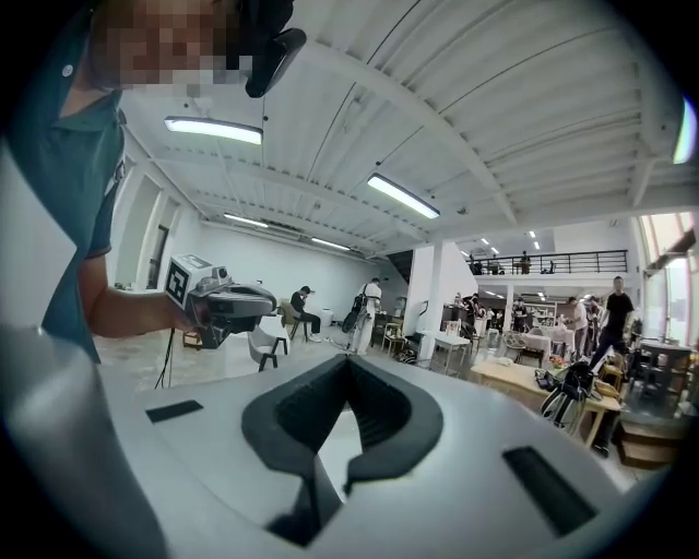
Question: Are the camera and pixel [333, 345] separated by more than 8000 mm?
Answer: No.

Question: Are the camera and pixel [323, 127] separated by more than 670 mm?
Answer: Yes.

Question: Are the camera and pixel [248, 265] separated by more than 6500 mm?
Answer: No.

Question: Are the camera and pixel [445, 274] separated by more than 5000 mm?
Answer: No.

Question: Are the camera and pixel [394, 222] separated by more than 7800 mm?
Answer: No.

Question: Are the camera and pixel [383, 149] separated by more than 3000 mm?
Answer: No.

